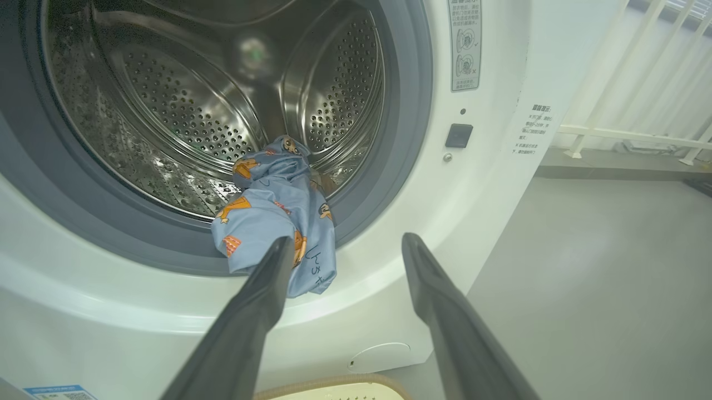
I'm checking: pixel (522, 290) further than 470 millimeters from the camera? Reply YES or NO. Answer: YES.
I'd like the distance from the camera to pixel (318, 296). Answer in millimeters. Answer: 318
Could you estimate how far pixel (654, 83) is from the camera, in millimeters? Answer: 1259
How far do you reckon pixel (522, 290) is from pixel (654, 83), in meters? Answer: 1.470
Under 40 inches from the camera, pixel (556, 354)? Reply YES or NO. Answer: YES.
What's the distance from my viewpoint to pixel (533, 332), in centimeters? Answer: 56.0
